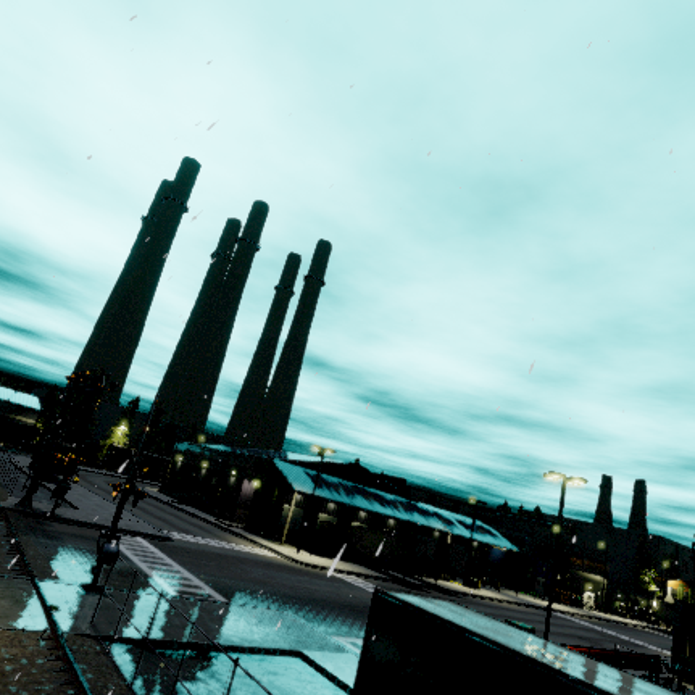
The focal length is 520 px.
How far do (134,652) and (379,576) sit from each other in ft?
119

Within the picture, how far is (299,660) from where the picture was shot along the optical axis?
1891cm

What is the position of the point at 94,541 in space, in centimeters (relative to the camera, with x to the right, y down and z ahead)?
(-1448, 1114, 2916)

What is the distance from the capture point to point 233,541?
152ft

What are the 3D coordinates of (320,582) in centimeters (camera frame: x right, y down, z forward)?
(-200, 1665, 3637)

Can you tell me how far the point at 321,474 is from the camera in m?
60.5

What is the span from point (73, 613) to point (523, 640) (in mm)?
13252

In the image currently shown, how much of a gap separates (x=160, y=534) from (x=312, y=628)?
1873 cm

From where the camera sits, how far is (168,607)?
19.2 metres

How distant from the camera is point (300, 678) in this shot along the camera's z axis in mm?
17141

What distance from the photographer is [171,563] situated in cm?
2885

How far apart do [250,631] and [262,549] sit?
28.5 metres

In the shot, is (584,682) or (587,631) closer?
(584,682)

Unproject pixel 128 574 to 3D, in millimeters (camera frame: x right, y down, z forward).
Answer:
(-10119, 10536, 23567)

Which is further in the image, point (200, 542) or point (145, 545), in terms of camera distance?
point (200, 542)

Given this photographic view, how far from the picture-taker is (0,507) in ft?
97.4

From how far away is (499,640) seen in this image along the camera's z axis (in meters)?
9.73

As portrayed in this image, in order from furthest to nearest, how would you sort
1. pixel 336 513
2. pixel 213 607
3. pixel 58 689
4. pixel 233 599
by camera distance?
pixel 336 513 > pixel 233 599 > pixel 213 607 > pixel 58 689

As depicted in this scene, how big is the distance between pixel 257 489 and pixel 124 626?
42147mm

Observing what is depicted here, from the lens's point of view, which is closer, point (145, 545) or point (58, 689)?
point (58, 689)

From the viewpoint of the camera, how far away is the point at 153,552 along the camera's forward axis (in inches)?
1210

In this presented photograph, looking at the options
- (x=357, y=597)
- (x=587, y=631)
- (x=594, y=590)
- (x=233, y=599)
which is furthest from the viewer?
(x=594, y=590)

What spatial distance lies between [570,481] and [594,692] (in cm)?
2534
